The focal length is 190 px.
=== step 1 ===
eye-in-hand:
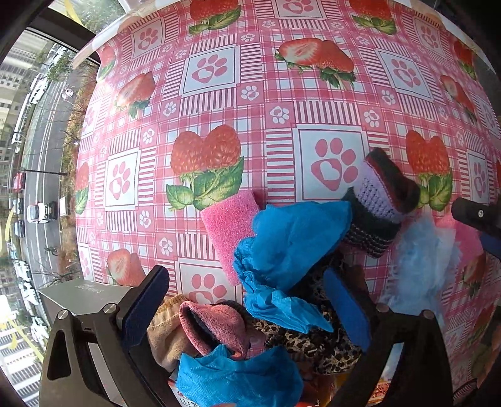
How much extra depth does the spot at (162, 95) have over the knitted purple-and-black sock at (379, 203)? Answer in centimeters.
around 8.7 centimetres
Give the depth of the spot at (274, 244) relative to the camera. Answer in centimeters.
around 11.2 centimetres
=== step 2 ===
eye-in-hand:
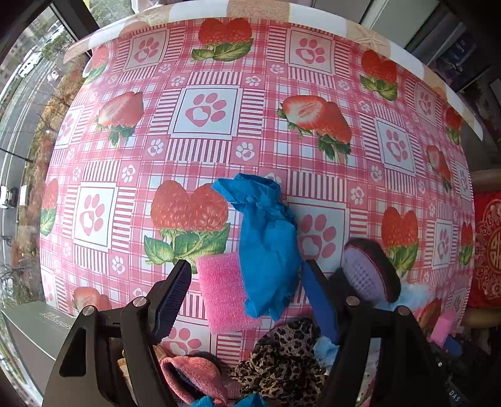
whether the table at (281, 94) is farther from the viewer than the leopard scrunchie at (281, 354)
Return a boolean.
true
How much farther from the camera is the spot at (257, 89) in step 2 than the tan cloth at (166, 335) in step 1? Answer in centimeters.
3.9 centimetres
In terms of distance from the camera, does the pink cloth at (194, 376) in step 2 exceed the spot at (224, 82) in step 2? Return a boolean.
false
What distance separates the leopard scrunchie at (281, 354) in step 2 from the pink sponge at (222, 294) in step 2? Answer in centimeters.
around 8.4 centimetres
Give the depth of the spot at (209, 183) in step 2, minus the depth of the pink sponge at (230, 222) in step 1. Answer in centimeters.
2.4 centimetres
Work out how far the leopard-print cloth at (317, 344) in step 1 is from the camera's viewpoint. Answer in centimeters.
around 11.3 centimetres
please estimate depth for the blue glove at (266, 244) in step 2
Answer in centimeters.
around 14.9 centimetres
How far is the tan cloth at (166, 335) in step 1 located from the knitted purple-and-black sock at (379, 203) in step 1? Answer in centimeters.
around 20.7 centimetres
